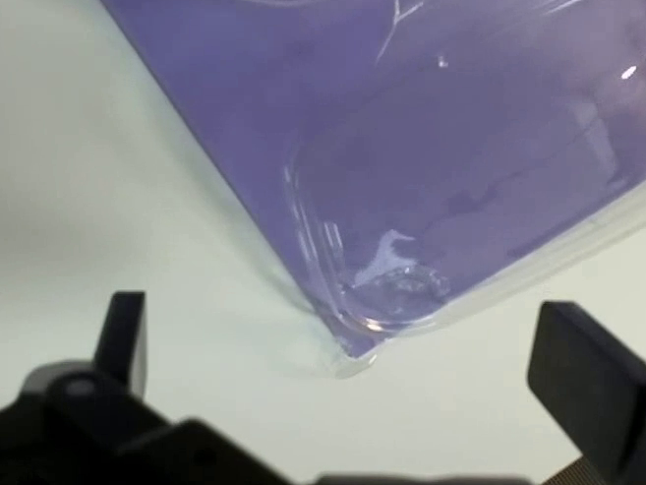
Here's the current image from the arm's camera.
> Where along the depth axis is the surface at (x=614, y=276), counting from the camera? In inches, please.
About 13.8 in from the camera.
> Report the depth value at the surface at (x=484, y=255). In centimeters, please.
Its depth is about 32.1 cm.
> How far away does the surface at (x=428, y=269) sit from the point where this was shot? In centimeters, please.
About 31.5 cm.
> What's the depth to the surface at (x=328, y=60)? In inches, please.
Approximately 10.2 in.
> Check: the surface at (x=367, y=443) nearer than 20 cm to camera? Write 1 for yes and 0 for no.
0
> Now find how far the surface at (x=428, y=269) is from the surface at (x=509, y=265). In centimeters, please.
Around 3.8 cm, point to point.
